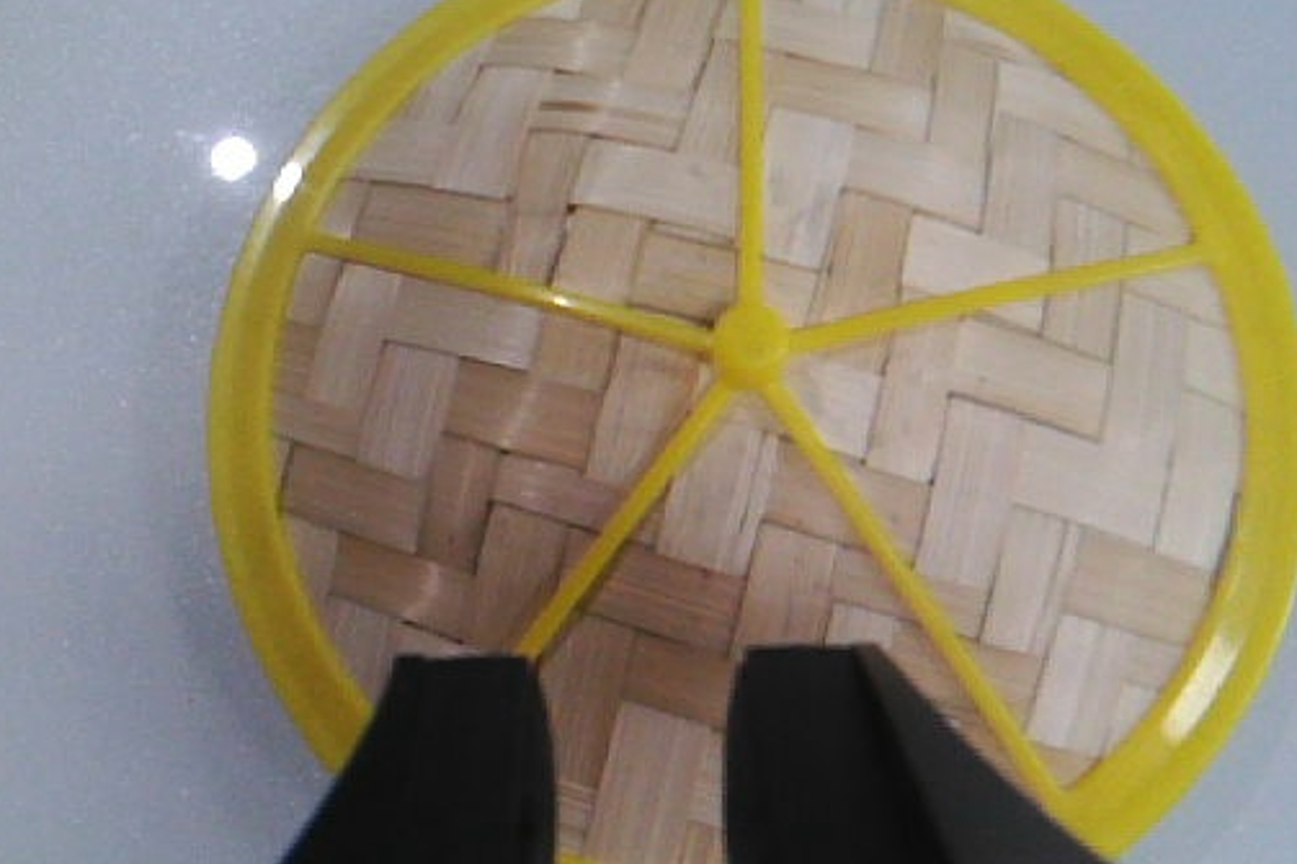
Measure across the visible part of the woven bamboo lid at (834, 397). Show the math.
Actual size ~ 21.6 cm
Edge pixels: (235, 580), (1273, 264)
Size in pixels = sqrt((1273 - 235)**2 + (580 - 264)**2) = 1085 px
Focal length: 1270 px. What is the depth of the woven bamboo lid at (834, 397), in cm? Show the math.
Depth = focal length * actual size / size in pixels = 1270 * 21.6 / 1085 = 25.3 cm
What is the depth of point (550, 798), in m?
0.103
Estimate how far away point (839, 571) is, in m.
0.229
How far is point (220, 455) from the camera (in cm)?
25.7
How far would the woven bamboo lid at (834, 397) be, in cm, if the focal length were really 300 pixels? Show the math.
Depth = focal length * actual size / size in pixels = 300 * 21.6 / 1085 = 6.0 cm
